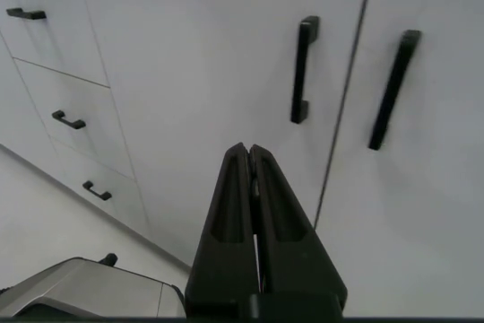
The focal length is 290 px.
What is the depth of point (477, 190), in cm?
26.7
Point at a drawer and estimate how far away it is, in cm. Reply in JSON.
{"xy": [63, 93], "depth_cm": 63.3}
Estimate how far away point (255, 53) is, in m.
0.314
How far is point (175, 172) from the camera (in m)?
0.534
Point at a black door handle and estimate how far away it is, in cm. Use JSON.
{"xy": [411, 35], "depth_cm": 22.2}
